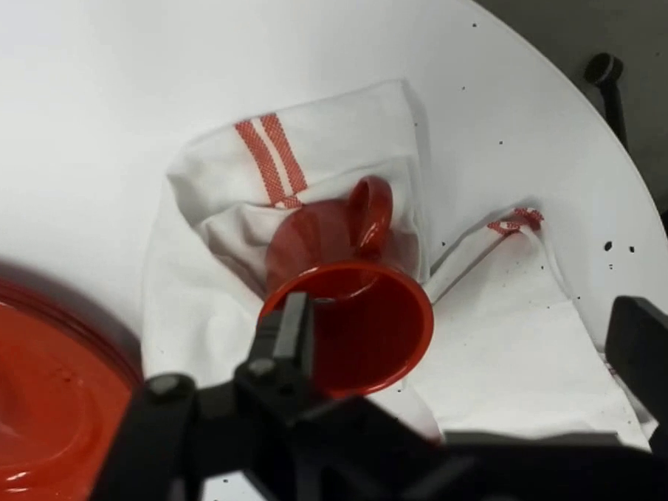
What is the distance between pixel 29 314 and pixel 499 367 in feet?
1.038

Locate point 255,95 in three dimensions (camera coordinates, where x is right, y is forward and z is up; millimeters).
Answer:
(-43, 297, 84)

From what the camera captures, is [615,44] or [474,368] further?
[615,44]

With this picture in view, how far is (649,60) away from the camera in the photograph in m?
1.125

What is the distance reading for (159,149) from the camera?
31.2cm

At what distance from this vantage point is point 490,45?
0.288 meters

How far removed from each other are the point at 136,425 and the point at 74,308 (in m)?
0.309

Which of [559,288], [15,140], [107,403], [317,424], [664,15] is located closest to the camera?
[317,424]

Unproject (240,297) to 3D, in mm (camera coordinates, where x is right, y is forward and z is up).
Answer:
(-55, 322, -28)

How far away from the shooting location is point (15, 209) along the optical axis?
0.328 m

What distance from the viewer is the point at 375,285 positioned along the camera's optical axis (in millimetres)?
335

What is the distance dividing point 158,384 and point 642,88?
1.324 m

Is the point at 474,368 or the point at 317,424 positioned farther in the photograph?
the point at 474,368

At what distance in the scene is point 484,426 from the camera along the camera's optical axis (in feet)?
1.433

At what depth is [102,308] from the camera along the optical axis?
1.234 feet

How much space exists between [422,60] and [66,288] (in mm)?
267

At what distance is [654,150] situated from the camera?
4.096ft

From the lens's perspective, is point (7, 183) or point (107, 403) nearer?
point (7, 183)

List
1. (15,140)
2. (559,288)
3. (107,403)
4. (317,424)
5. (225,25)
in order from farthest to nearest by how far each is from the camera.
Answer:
(107,403) > (559,288) > (15,140) > (225,25) > (317,424)

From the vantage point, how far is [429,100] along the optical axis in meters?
0.304

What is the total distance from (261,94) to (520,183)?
6.64 inches

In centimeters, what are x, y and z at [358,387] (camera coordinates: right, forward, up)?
(1.4, 29.7, -7.5)

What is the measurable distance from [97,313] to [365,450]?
13.28 inches
